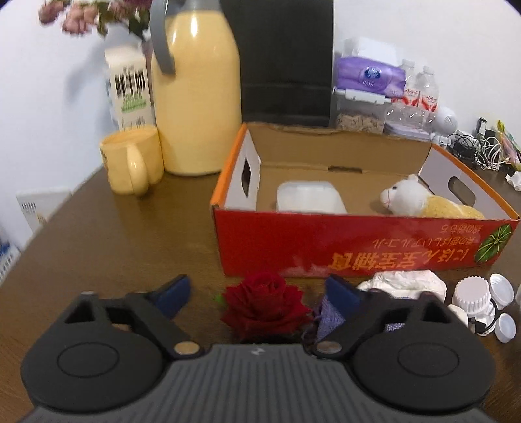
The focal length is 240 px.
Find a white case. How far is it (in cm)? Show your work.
Position in the image: (309, 197)
Edge pixels: (276, 195), (341, 198)
Size in pixels = √((341 − 276)² + (198 − 195)²) = 65 px
Real size ≈ 6.5 cm
Distance from the camera = focal length × real size / size in pixels = 240 × 6.5 / 65 = 24.0 cm
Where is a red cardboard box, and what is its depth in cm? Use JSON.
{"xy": [358, 244], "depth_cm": 17.2}
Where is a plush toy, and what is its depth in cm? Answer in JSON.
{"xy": [419, 201], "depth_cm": 21.3}
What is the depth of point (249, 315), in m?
0.145
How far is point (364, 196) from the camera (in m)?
0.321
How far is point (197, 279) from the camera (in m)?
0.204
